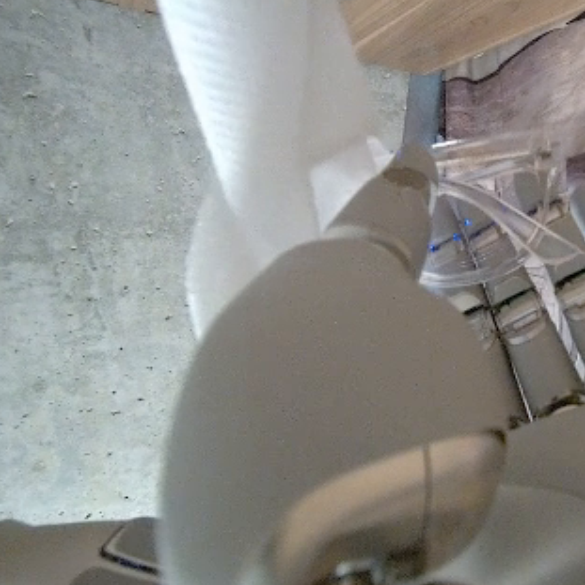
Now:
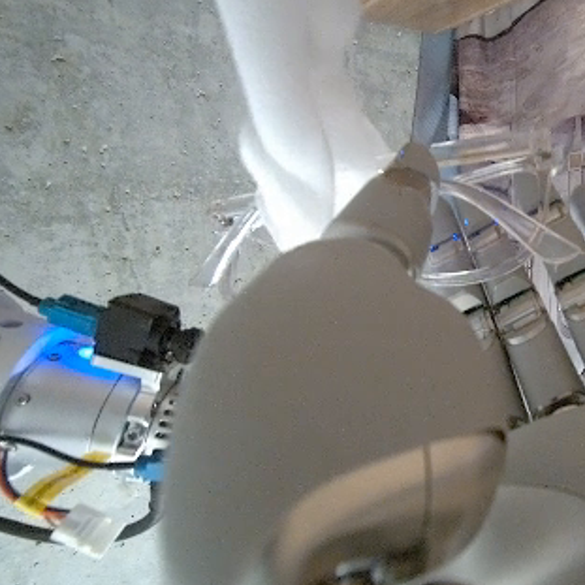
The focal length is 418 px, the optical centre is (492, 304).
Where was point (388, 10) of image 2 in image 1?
[375, 52]
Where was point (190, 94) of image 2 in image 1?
[169, 132]
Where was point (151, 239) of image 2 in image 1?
[119, 279]
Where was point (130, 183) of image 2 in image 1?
[99, 221]
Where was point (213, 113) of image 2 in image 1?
[192, 151]
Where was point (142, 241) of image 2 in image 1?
[109, 281]
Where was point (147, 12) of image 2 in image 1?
[127, 50]
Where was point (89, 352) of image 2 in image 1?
moved
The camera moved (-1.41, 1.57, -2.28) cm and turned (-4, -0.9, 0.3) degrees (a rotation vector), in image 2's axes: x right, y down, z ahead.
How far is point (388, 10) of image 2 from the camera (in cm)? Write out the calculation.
Same point in image 1: (375, 52)
Lens distortion: small, but non-square pixels can throw off triangulation
Depth ~ 70.3 cm
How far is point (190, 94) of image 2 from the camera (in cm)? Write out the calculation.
Same point in image 1: (169, 132)
Lens distortion: small, but non-square pixels can throw off triangulation
Depth ~ 61.0 cm
